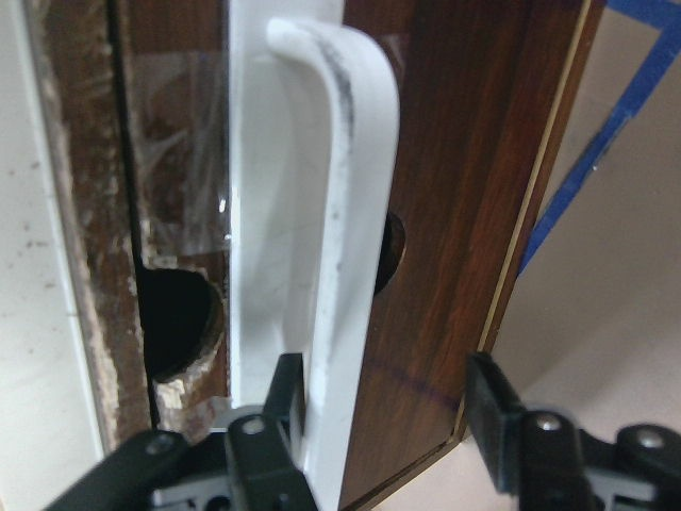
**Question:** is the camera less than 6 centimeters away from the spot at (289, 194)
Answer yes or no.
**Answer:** no

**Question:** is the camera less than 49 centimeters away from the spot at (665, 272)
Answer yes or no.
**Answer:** yes

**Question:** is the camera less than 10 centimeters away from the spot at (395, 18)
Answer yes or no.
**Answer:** no

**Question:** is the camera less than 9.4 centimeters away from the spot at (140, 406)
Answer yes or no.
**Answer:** no

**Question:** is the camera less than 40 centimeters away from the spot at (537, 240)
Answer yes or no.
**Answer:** yes

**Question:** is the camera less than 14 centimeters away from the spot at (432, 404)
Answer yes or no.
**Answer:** no

